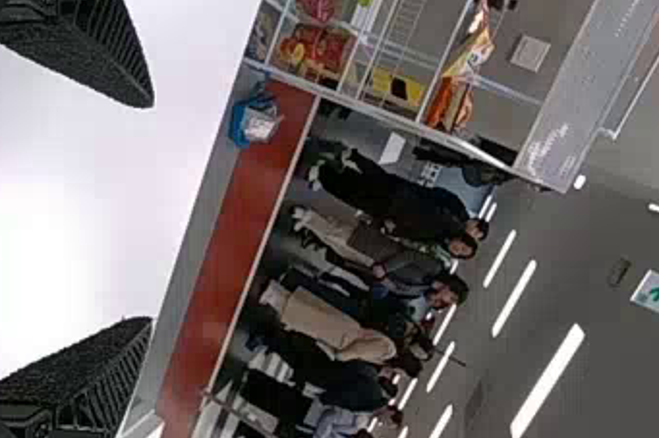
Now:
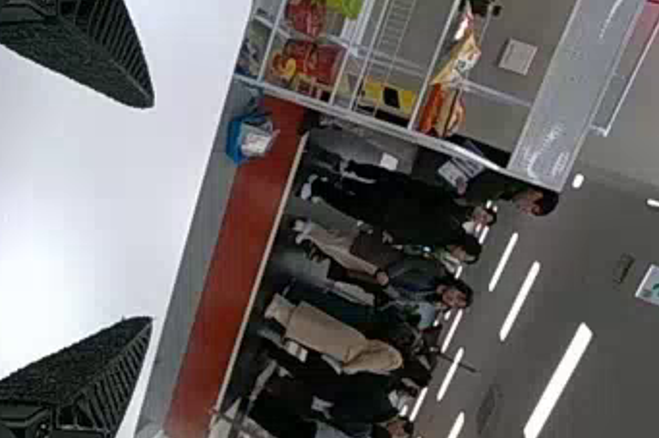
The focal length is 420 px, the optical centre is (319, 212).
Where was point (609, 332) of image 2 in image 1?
[602, 335]
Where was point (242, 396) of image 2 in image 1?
[234, 379]
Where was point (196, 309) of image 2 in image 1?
[191, 292]
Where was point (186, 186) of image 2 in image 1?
[189, 171]
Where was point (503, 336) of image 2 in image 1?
[495, 333]
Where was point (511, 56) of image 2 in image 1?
[523, 53]
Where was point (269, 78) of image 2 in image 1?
[276, 62]
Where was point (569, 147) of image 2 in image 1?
[577, 149]
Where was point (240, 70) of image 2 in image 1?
[247, 53]
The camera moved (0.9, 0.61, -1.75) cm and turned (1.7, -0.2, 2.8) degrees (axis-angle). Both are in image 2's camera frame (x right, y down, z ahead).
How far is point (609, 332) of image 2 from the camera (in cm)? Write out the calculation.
In image 1: (602, 335)
Lens distortion: small
With the camera's turn undone = (602, 335) rotated by (-1.7, 0.2, -2.8) degrees = (613, 335)
Shift in x = 613 - 609 = 4 px, too small to triangulate
Depth by eye: about 334.2 cm
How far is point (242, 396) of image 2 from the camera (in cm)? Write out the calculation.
In image 1: (234, 379)
Lens distortion: small
With the camera's turn undone = (234, 379) rotated by (-1.7, 0.2, -2.8) degrees = (243, 397)
Shift in x = 243 - 242 = 1 px, too small to triangulate
Depth by eye: about 429.7 cm
